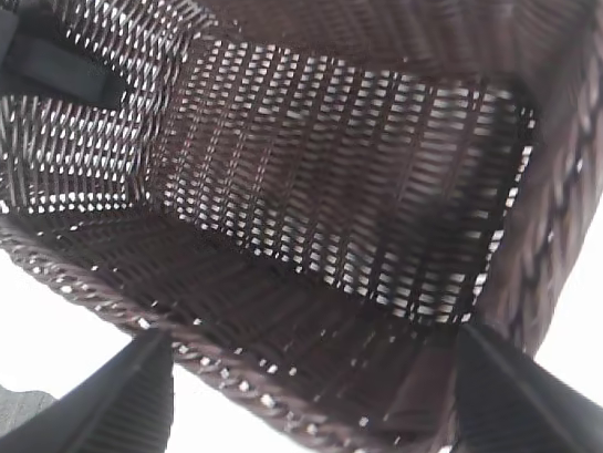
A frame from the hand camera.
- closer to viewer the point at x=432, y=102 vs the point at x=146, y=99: The point at x=432, y=102
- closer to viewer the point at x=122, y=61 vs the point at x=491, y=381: The point at x=491, y=381
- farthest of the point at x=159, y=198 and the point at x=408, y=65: The point at x=159, y=198
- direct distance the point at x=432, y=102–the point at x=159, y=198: 0.18 m
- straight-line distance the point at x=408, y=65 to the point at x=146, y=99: 0.17 m
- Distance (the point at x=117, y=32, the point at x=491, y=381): 0.31 m
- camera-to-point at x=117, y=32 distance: 0.34 m
